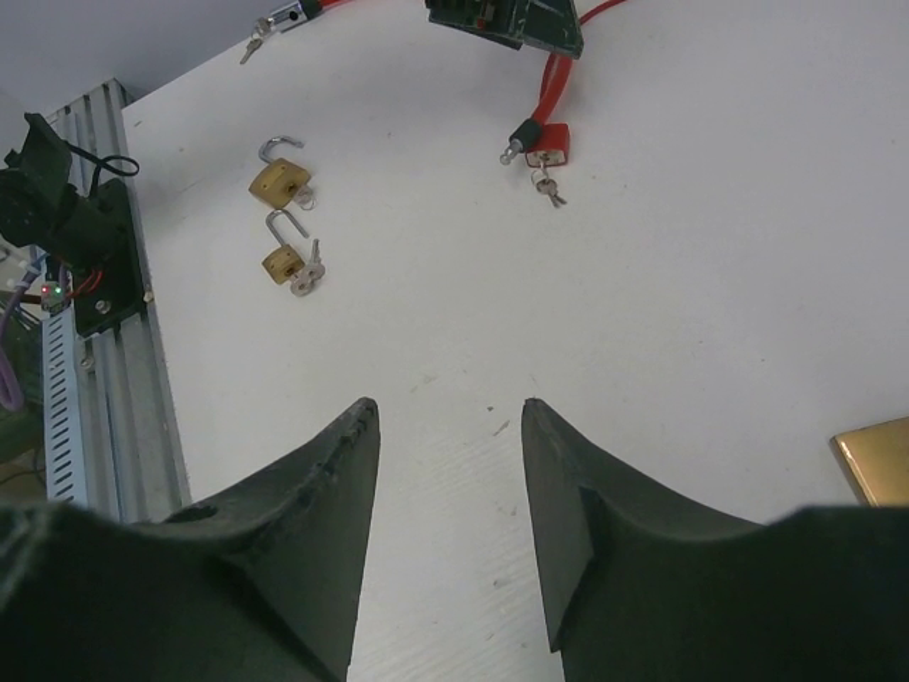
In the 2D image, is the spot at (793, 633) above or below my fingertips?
below
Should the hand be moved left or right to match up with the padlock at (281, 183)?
left
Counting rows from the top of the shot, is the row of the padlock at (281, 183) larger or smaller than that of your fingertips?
smaller
